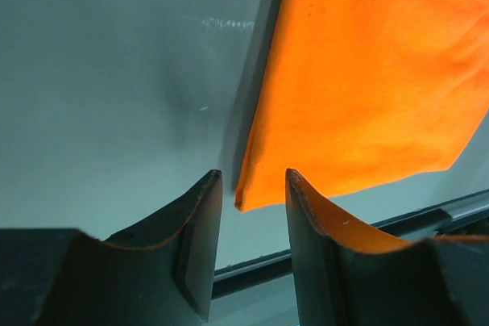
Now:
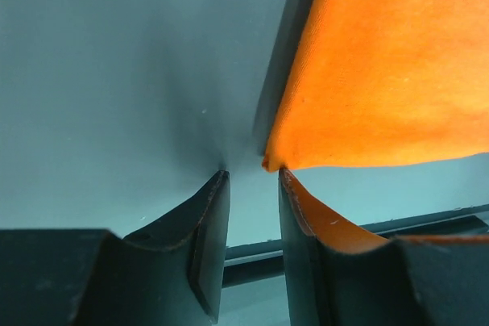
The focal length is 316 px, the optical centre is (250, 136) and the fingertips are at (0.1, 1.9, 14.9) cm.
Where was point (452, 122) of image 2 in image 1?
[382, 158]
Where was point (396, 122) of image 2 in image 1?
[335, 166]
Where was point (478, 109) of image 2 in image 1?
[403, 144]
